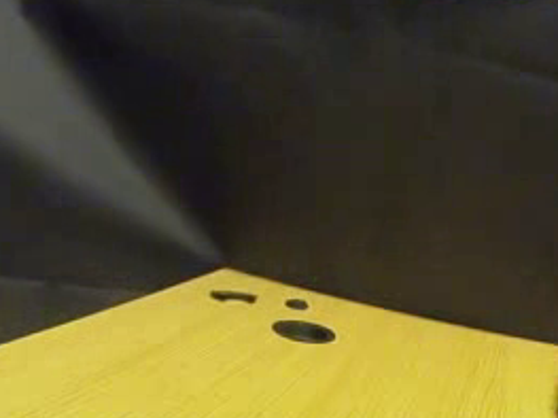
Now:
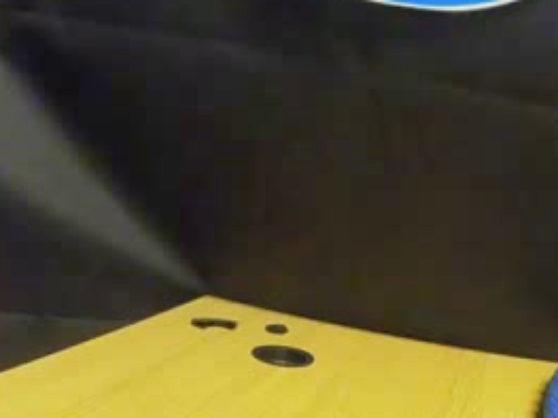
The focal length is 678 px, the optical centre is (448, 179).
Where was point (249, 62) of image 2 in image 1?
[282, 32]
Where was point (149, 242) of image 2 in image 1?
[170, 212]
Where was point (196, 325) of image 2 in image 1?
[214, 298]
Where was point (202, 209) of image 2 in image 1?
[226, 179]
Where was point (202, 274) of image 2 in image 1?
[222, 246]
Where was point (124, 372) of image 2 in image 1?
[141, 344]
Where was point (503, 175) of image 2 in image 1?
[537, 156]
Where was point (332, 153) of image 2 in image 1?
[363, 128]
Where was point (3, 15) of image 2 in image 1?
out of view
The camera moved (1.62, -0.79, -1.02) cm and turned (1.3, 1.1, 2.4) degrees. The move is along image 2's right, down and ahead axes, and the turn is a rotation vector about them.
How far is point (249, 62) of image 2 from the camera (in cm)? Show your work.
In image 1: (282, 32)
Lens distortion: too large to triangulate
Depth by eye ≈ 60.3 cm
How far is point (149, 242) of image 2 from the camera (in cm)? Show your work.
In image 1: (170, 212)
Lens distortion: too large to triangulate
Depth by eye ≈ 66.3 cm
